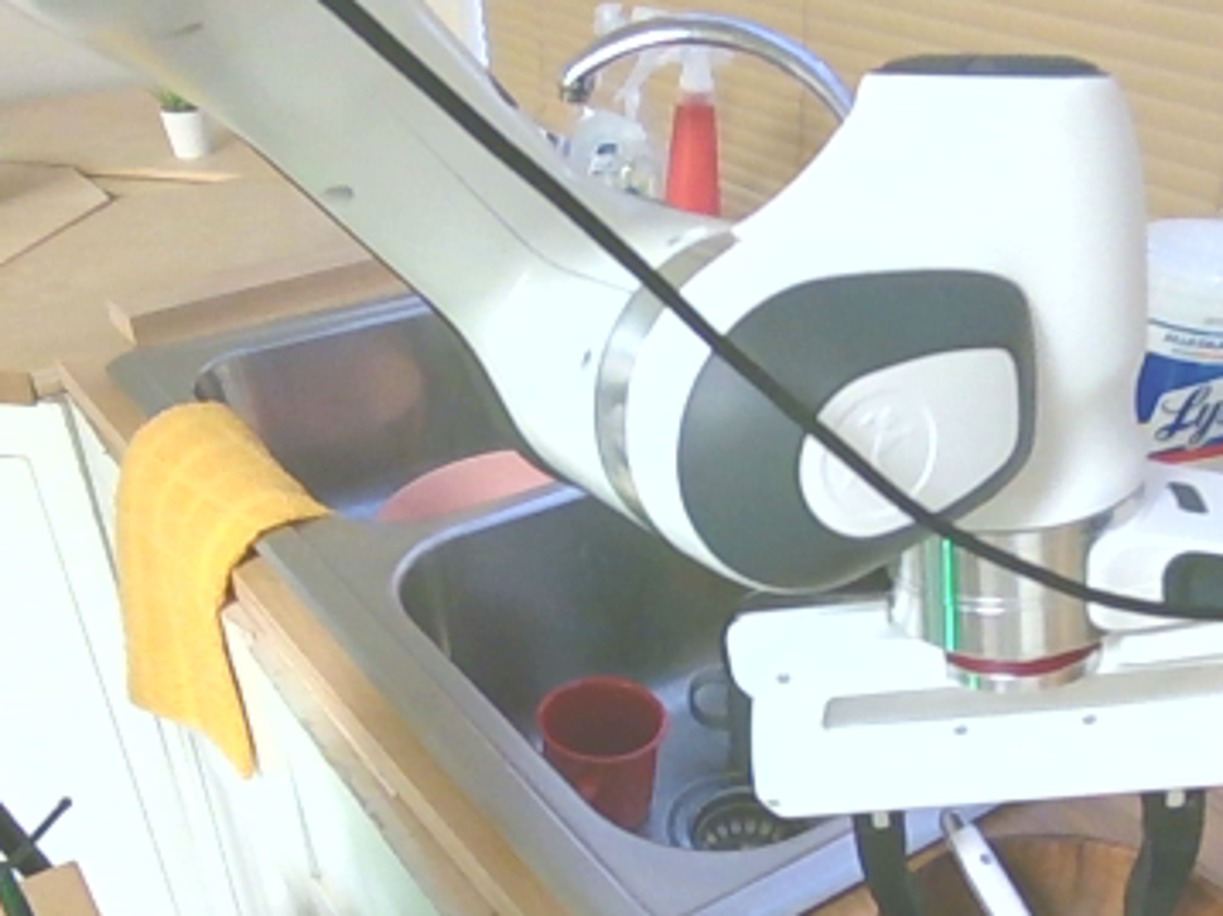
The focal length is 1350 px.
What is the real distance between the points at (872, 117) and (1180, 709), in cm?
22.5
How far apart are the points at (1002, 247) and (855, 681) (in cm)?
16.4
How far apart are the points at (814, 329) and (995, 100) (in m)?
0.083
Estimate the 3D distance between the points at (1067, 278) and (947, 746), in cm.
17.6
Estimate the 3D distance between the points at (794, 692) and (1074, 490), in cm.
12.3
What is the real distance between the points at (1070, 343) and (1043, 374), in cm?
1.1
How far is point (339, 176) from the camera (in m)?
0.376
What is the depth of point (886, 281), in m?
0.345
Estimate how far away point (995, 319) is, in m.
0.352
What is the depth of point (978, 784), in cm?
49.0
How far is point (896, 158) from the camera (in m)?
0.356
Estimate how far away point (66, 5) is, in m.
0.261
